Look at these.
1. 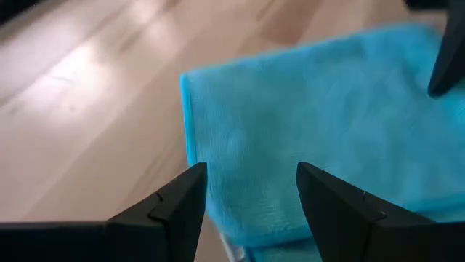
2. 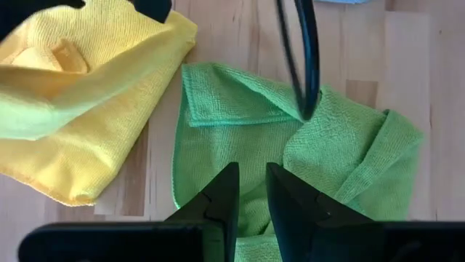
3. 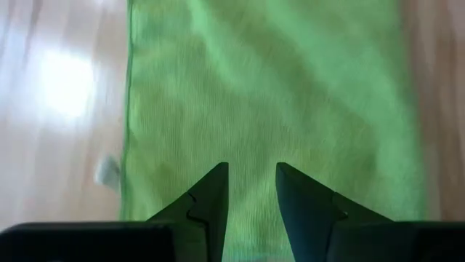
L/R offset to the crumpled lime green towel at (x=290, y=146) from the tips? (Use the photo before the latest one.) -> 3.8 cm to the right.
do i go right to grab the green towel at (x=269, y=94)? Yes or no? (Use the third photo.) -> Yes.
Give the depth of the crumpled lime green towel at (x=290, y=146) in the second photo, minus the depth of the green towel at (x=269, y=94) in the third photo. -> 4.0 cm.
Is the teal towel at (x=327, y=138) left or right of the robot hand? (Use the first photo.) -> Right.
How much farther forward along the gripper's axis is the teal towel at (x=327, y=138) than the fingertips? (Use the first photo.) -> ~4.6 cm.
